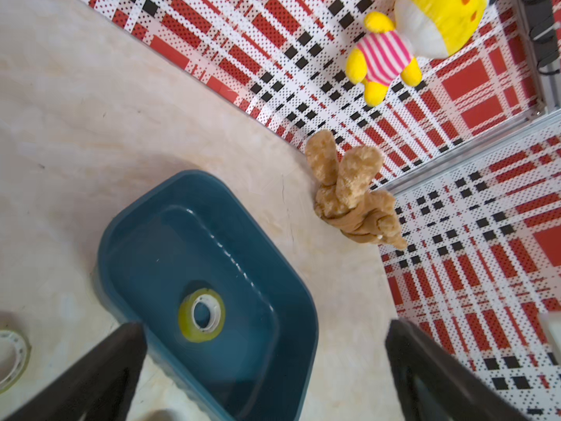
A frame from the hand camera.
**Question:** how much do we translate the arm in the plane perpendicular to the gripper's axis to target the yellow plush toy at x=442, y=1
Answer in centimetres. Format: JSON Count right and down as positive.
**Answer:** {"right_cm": 23.1, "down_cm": -13.3}

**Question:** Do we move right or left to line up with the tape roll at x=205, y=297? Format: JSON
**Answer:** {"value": "left"}

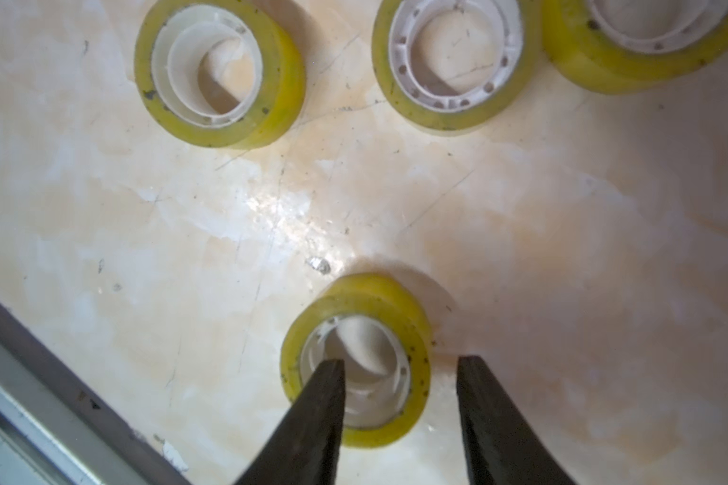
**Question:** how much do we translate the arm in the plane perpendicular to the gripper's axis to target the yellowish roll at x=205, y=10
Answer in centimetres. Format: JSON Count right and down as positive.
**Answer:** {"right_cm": -5.8, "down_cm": -9.4}

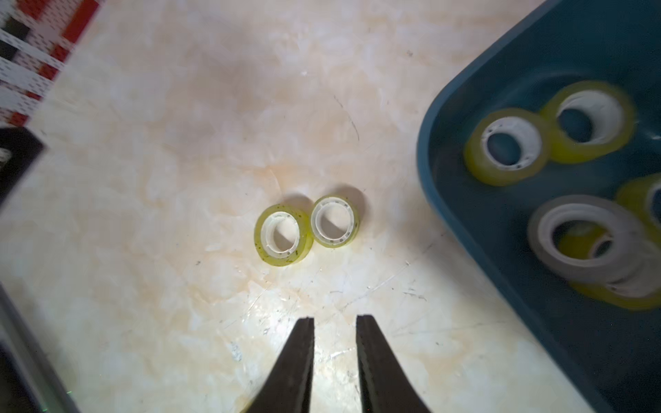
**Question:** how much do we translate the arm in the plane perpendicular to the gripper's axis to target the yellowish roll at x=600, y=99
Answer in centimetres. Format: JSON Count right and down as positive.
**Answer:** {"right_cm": 18.0, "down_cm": -7.7}

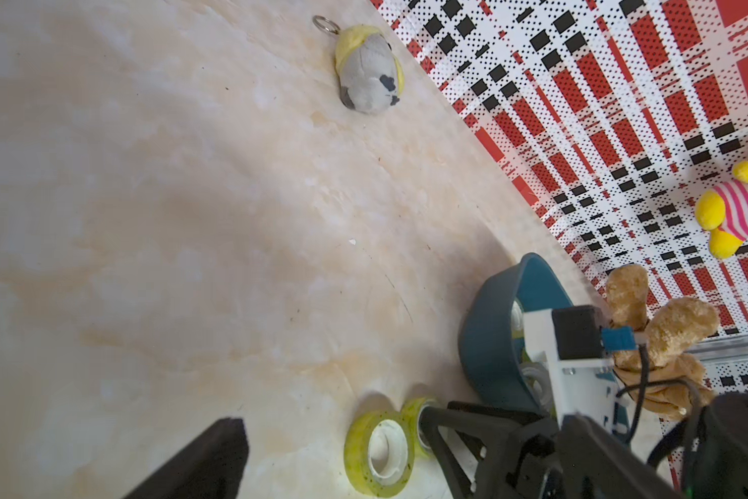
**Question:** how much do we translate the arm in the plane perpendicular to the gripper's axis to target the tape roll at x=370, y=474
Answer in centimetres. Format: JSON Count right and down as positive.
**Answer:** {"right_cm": -1.8, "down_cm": 12.8}

